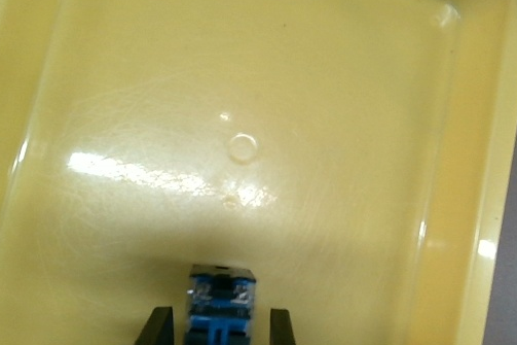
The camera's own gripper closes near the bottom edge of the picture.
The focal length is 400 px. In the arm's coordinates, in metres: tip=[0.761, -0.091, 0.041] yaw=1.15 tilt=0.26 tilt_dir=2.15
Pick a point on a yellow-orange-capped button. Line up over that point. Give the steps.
Yellow-orange-capped button: at (220, 302)
Where the gripper would land: (222, 330)
Offset right in the picture ≈ 0.000 m
Offset up in the picture ≈ 0.012 m
Picture right, in the arm's axes = (cos(yaw), sin(yaw)) = (cos(1.15), sin(1.15)) = (0.408, 0.913)
Picture up, in the arm's axes = (-sin(yaw), cos(yaw)) = (-0.913, 0.408)
Move = offset right × picture right + offset up × picture up = 0.000 × (0.408, 0.913) + 0.012 × (-0.913, 0.408) = (-0.011, 0.005) m
Target = tip + move = (0.761, -0.091) + (-0.011, 0.005) = (0.750, -0.086) m
Length of the move = √((-0.011)² + 0.005²) = 0.012 m
Lined up before the move (within 0.02 m)? 0.012 < 0.02, so yes
